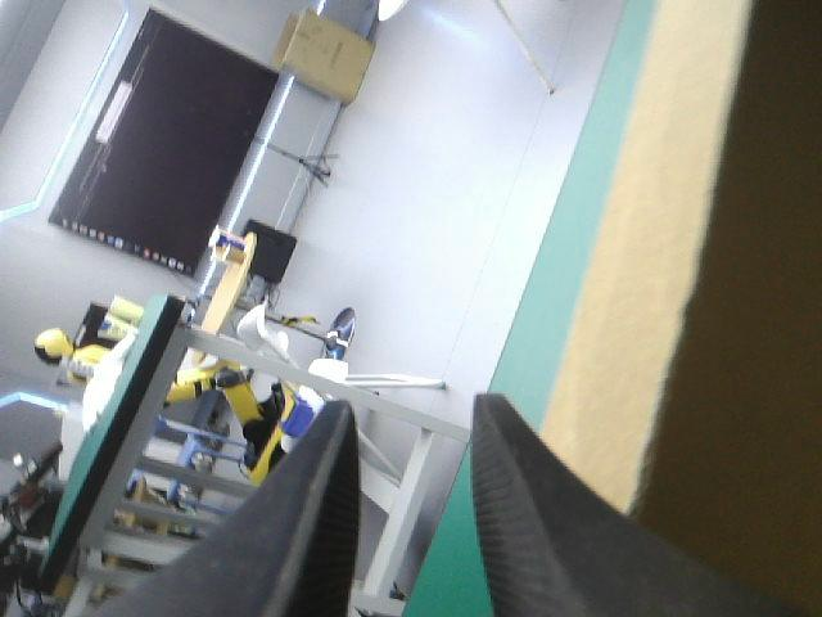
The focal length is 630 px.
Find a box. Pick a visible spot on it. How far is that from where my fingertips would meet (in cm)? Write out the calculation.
Where the fingertips would meet: at (414, 443), depth ≈ 12.0 cm
Box: at (326, 57), depth ≈ 654.8 cm
Ahead = object depth - fingertip depth = 654.8 - 12.0 = 642.8 cm
Right of the fingertips ≈ -81.6 cm
Down from the fingertips ≈ -228.5 cm
Straight-line distance = sqrt(ahead^2 + right^2 + down^2) = sqrt(642.8^2 + (-81.6)^2 + (-228.5)^2) = 687.1 cm
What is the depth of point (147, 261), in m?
6.172
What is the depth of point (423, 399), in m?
2.919
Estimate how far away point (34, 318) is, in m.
5.776
